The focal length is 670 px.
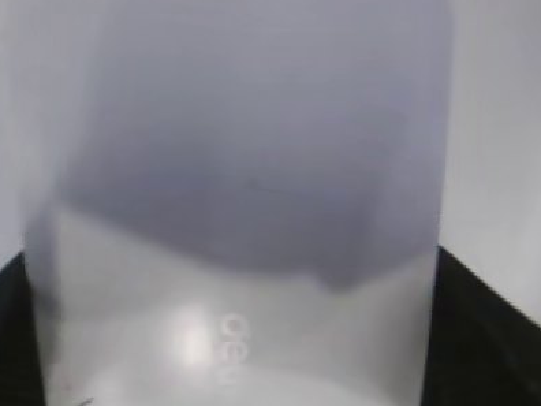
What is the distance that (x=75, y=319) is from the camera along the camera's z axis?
4.10 inches

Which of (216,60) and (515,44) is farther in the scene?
(515,44)

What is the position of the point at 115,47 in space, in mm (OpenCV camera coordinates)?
(-21, -21, 88)

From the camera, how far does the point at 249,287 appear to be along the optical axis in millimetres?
103

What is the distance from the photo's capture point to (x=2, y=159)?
0.167 m

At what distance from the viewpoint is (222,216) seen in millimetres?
98

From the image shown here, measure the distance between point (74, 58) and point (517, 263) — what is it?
150mm

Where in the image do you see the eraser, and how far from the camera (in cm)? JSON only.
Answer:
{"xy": [232, 153], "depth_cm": 9.5}

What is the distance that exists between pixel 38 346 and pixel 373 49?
0.065 m

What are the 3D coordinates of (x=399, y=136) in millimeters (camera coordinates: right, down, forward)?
(18, -10, 96)

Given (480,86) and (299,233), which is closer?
(299,233)

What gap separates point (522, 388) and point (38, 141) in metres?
0.068

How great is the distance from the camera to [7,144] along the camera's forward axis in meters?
0.165

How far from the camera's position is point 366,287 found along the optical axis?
0.343ft

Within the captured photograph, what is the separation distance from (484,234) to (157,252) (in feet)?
0.394

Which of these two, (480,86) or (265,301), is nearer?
(265,301)

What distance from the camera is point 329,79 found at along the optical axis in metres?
0.092

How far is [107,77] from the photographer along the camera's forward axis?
89 millimetres
